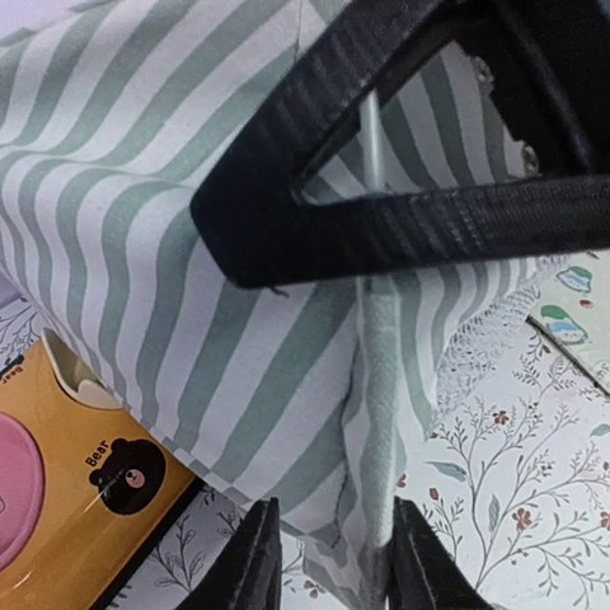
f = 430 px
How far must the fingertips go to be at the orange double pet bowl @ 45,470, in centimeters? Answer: Around 23.0 centimeters
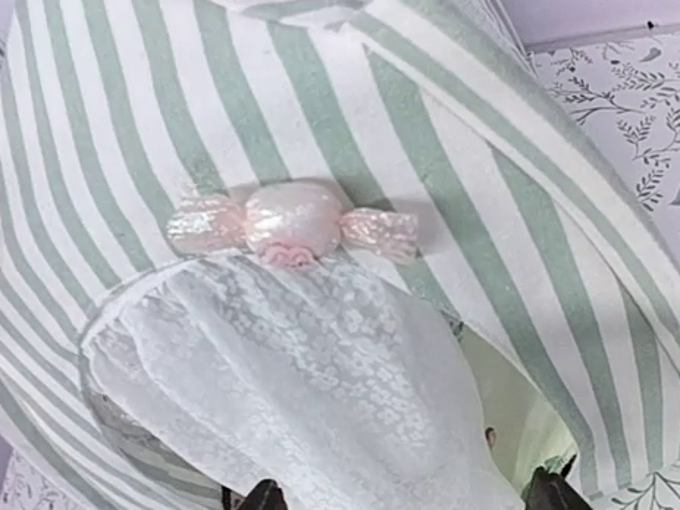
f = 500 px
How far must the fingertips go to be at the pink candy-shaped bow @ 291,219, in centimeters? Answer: Around 6.2 centimeters
